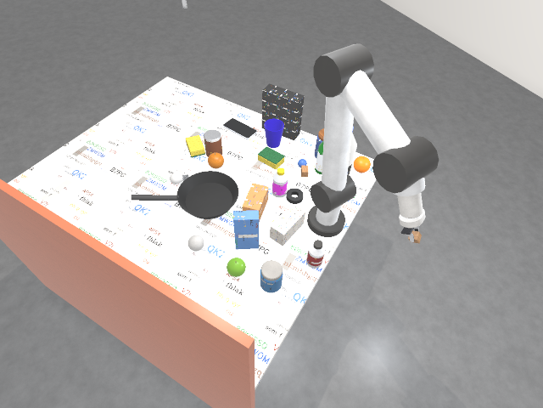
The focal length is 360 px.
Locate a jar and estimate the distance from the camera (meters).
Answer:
(271, 276), 1.133 meters

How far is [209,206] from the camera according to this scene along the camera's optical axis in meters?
1.425

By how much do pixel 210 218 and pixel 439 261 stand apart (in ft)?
4.599

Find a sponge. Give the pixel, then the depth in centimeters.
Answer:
(271,157), 156.5 centimeters

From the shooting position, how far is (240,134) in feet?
5.581

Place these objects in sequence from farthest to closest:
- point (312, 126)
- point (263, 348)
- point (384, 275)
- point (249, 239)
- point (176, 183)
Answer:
point (312, 126) → point (384, 275) → point (176, 183) → point (249, 239) → point (263, 348)

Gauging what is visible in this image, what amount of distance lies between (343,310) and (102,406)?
3.877 feet

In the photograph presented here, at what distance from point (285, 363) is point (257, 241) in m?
0.743

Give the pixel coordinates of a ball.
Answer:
(196, 242)

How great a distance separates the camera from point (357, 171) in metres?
1.557

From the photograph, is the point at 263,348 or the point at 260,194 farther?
the point at 260,194

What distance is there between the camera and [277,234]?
1290 millimetres

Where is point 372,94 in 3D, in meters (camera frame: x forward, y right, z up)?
(0.910, 0.255, 0.274)

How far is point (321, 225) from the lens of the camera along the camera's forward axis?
134.4cm

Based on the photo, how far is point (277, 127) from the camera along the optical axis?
1648 mm

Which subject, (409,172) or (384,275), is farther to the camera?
(384,275)

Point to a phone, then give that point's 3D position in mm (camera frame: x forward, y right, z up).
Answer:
(240, 128), at (1729, -148, 359)

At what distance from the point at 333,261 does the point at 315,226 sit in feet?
2.524

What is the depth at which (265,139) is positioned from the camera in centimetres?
169.7

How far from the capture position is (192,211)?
4.612 ft

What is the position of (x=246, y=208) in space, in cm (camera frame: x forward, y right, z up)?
(134.0, -9.3, -1.7)
